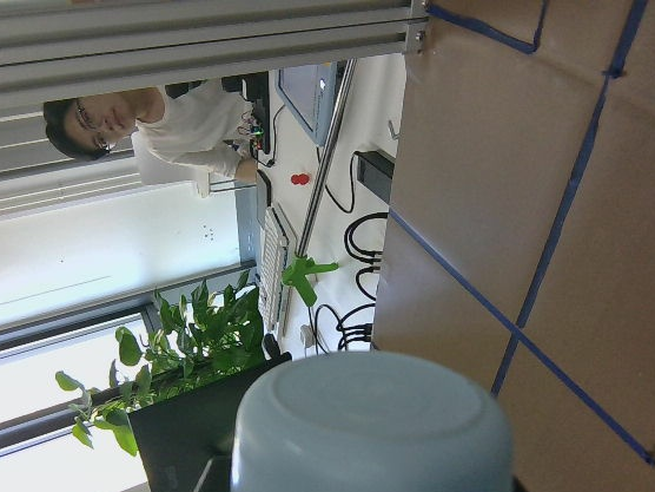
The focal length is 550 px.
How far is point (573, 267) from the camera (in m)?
0.454
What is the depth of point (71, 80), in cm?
42.2
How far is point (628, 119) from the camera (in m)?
0.375
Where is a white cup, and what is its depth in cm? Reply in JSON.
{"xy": [372, 457], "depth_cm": 9.5}
